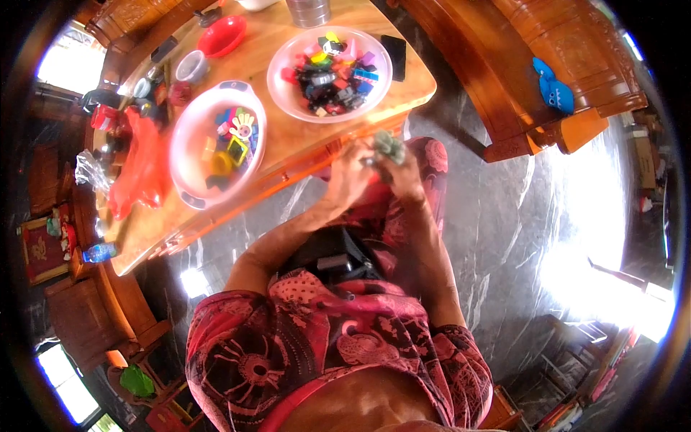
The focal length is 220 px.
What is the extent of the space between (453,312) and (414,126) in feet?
3.241

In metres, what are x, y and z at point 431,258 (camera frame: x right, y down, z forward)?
(0.165, 0.080, 0.394)

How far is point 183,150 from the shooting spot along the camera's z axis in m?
0.446

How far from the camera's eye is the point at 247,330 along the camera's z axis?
0.641 ft

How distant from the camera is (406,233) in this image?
44.2 cm

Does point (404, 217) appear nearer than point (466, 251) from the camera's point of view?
Yes

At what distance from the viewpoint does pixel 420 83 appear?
50.0 centimetres

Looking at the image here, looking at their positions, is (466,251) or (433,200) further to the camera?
(466,251)

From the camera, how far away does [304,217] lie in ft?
1.230

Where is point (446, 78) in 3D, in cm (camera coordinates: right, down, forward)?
(59.1, -80.5, 100.8)

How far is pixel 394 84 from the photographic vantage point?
504 mm

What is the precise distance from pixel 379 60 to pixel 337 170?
33.0 cm

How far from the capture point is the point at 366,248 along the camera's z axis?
1.322 ft

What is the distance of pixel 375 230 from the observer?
479mm

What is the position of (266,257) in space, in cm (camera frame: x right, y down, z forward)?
(-13.1, 6.8, 35.1)

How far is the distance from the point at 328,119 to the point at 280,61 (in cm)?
22.7

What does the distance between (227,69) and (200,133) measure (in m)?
0.263

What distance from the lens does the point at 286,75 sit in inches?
17.85

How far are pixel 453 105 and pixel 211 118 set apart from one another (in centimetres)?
119.0

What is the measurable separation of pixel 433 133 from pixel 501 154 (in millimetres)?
395
